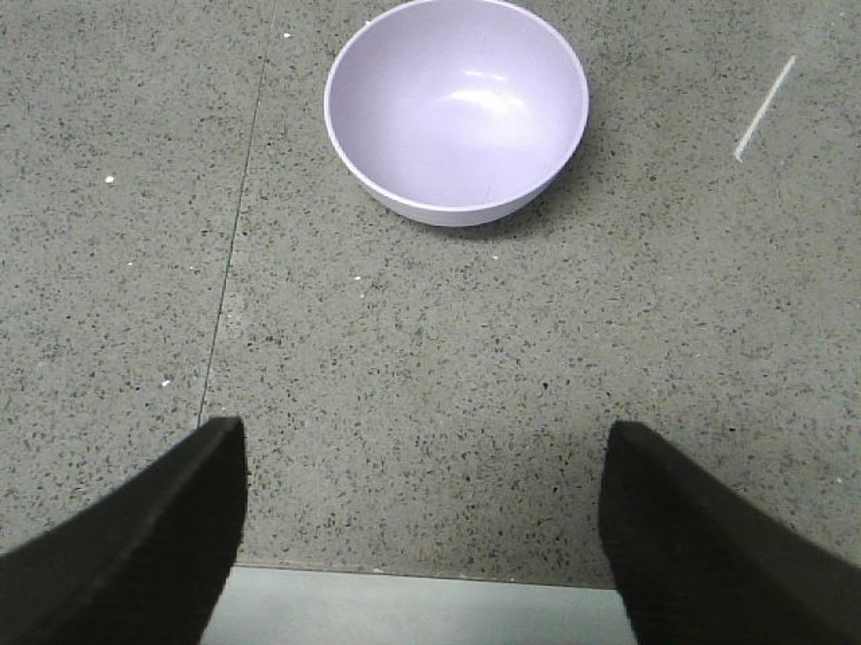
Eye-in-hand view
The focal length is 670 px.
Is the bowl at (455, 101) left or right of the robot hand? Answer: I'm going with right.
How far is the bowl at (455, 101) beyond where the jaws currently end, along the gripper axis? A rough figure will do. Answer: Roughly 30 cm ahead of the tips.
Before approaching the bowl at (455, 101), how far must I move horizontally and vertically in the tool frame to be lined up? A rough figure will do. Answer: It's 2 cm right and 4 cm up.
